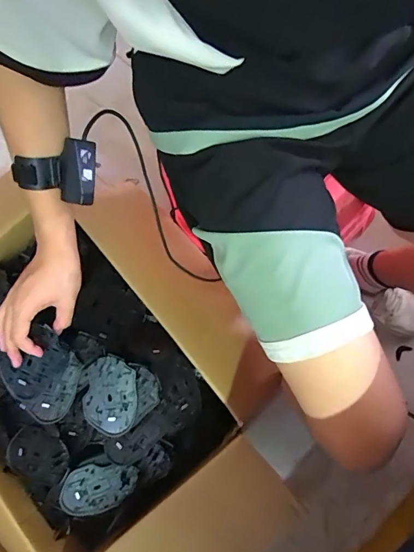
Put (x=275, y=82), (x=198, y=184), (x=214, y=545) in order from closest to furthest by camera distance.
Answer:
(x=275, y=82), (x=198, y=184), (x=214, y=545)

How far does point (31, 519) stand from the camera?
64.1 cm

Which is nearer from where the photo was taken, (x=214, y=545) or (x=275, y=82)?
(x=275, y=82)

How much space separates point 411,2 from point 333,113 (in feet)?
0.380

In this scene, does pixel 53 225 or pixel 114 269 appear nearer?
pixel 53 225

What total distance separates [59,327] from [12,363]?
0.076m

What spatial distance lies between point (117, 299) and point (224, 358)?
19.8 centimetres

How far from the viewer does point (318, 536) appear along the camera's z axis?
3.042 ft

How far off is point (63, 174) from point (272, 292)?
0.261m

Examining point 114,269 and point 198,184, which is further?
point 114,269

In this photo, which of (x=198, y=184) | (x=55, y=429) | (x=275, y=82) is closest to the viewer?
(x=275, y=82)

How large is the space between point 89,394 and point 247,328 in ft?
0.958

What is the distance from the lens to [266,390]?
671 mm

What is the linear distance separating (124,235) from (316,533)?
31.08 inches

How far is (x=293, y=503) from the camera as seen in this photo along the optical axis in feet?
2.034

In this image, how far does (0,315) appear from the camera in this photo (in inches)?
20.40

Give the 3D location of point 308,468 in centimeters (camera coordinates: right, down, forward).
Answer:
(23.5, 44.5, 95.1)

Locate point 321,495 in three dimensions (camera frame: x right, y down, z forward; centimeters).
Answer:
(26.1, 50.2, 93.8)

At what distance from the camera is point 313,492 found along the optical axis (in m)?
0.940

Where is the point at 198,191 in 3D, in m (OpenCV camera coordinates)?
(-0.010, -0.098, 0.476)

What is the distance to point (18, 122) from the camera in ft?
1.437

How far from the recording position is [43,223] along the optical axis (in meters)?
0.487

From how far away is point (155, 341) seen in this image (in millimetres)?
653
